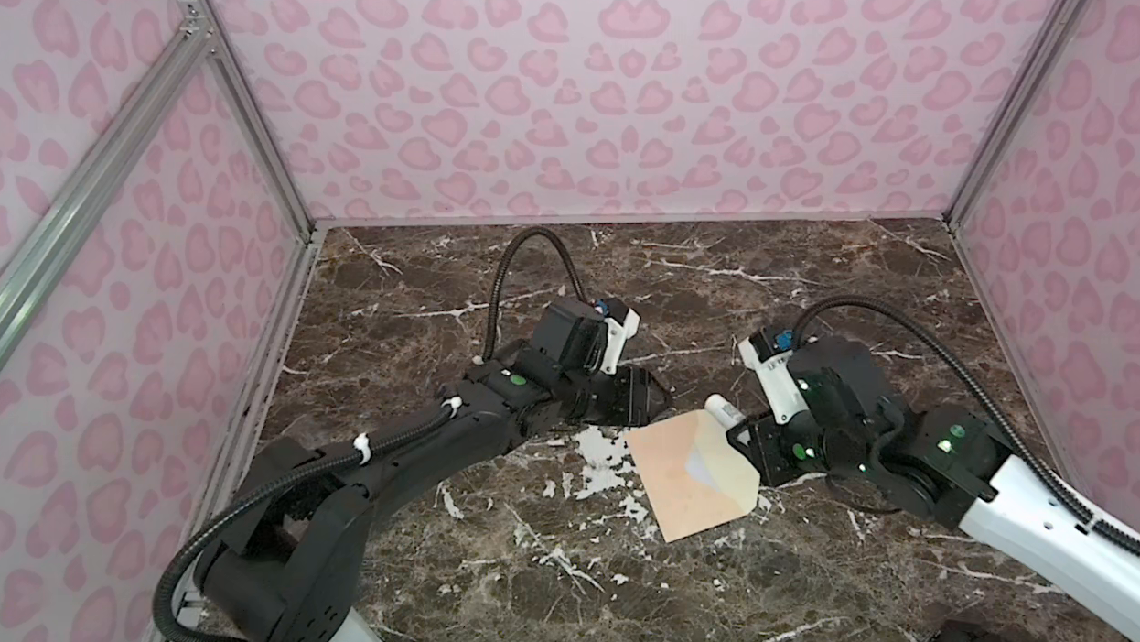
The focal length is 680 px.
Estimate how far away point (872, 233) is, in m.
1.211
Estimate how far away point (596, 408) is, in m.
0.748
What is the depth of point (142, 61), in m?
0.856
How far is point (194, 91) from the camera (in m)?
0.966
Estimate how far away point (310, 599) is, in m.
0.441
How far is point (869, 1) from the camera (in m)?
0.969
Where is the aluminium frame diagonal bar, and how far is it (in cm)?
(166, 77), 85.4 cm
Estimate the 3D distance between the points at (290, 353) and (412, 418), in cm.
60.1
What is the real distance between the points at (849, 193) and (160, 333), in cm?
110.3
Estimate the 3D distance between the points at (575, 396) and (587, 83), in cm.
54.3
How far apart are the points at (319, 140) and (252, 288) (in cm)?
26.7
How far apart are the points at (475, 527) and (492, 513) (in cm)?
2.8
